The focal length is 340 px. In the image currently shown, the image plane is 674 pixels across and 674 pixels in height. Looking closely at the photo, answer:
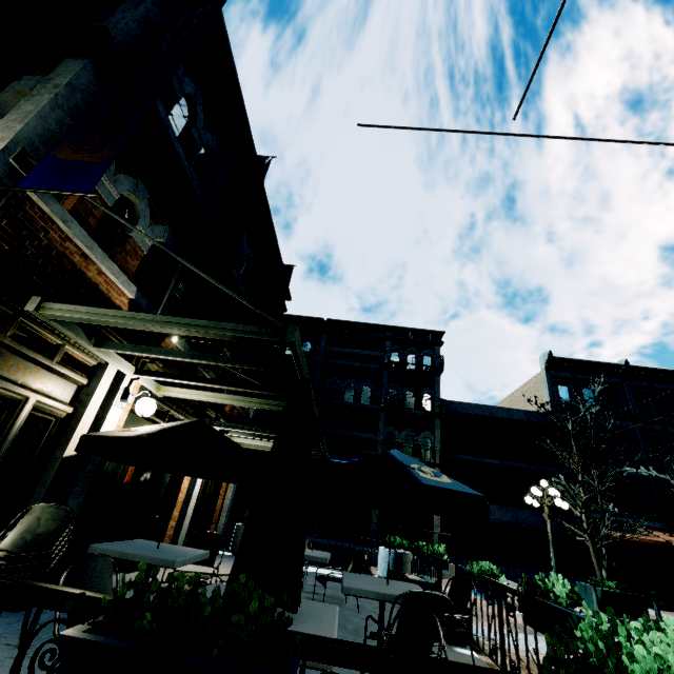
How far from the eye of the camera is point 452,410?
21141 mm

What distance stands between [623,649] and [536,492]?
1181cm

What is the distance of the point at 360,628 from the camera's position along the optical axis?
548 centimetres

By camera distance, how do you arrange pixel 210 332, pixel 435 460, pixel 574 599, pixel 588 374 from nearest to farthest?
1. pixel 210 332
2. pixel 574 599
3. pixel 435 460
4. pixel 588 374

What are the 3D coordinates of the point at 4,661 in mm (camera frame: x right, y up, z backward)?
(-2931, -2866, -2973)

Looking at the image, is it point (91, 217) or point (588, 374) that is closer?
point (91, 217)

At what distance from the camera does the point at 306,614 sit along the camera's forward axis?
8.17 ft

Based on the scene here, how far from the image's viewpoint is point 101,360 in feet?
16.9

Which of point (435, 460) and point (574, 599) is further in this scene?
point (435, 460)

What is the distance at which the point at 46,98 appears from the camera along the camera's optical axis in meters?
3.70

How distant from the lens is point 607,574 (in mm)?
11477

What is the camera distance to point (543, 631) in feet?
12.5

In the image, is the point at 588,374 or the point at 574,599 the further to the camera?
the point at 588,374

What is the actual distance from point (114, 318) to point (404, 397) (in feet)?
56.7

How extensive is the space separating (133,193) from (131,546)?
509cm

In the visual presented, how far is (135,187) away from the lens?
17.4 feet

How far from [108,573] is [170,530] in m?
5.69

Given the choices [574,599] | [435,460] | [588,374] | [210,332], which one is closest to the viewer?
[210,332]

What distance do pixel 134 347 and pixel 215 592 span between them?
388cm

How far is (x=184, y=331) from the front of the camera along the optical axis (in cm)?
363

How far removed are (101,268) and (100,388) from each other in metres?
1.79

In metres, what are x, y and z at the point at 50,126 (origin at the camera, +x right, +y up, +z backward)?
(-3.18, 2.33, -3.73)

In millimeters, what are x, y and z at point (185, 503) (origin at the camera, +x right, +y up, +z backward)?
(-3637, -4017, -8109)
